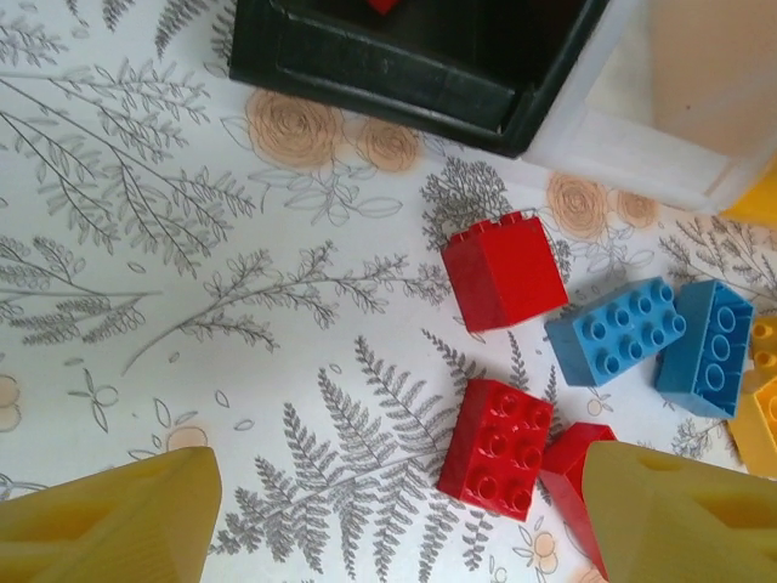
Would the stray red lego near (565, 456) have to move rightward in the picture to reach its centre?
a: yes b: no
b: no

Which way does the stray red lego near (565, 456) travel if it's shoved outward, away from the photo's middle, right or left?
a: left b: right
b: right

Is the blue lego near (600, 340) closer to the image's right edge than to its left edge?
a: yes b: no
a: yes

